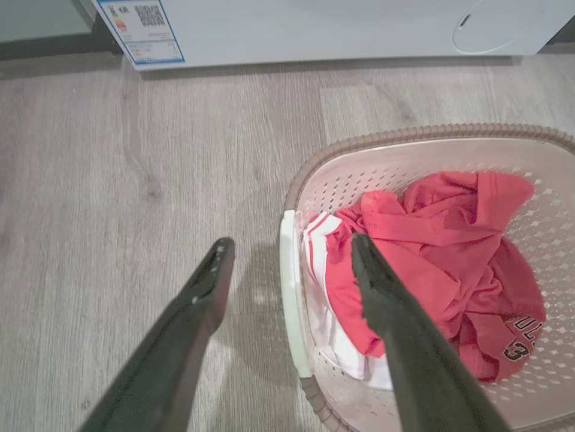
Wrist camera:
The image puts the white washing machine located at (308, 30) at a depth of 13.9 inches.
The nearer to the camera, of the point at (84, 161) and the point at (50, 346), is the point at (50, 346).
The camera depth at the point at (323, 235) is 12.1 inches.
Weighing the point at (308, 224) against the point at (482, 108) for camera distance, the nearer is the point at (308, 224).
